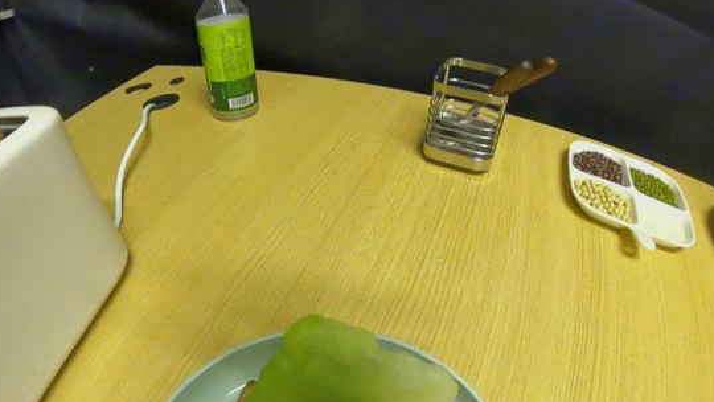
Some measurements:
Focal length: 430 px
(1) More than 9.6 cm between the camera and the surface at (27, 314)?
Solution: Yes.
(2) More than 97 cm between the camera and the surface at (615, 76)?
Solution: No.
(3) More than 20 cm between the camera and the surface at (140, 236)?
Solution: Yes.
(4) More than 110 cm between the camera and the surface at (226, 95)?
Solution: No.
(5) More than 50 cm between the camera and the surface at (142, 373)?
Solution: No.
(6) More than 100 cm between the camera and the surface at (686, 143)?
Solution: No.
